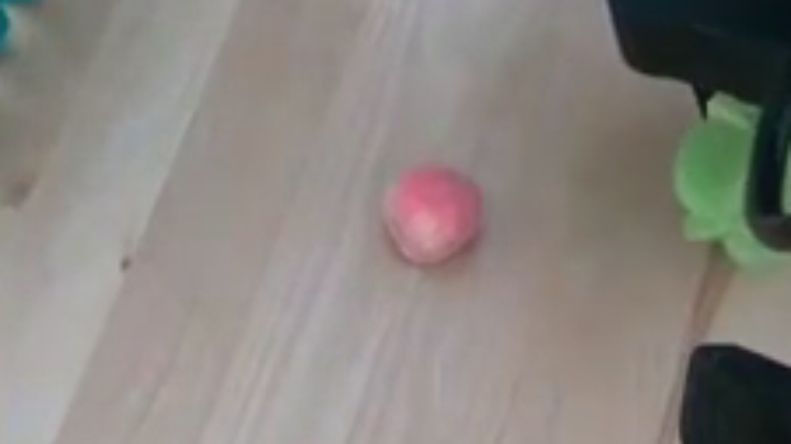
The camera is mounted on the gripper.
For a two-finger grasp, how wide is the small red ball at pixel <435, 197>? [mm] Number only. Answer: 31
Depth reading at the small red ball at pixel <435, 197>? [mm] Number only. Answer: 376
